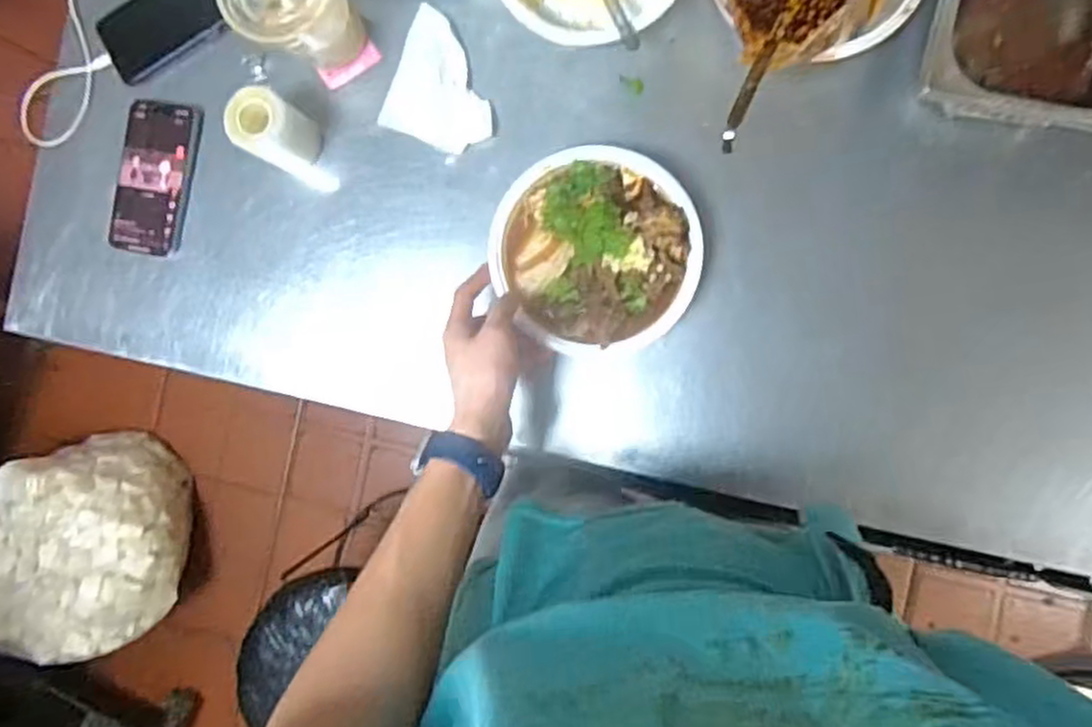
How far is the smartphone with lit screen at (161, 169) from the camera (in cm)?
72.8
